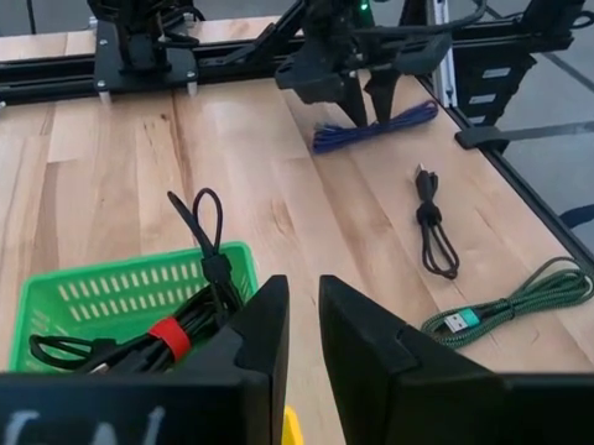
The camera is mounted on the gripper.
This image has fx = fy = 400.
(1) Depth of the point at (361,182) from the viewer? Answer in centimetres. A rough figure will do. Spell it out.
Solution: forty-two centimetres
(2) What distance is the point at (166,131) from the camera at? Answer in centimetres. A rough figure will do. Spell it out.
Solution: forty-five centimetres
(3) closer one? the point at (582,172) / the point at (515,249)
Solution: the point at (515,249)
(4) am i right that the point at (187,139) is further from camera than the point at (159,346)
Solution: yes
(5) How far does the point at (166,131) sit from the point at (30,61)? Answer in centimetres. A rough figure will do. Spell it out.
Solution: twenty-two centimetres
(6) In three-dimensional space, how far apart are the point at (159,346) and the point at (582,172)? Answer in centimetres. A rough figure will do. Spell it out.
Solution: one hundred ninety-four centimetres
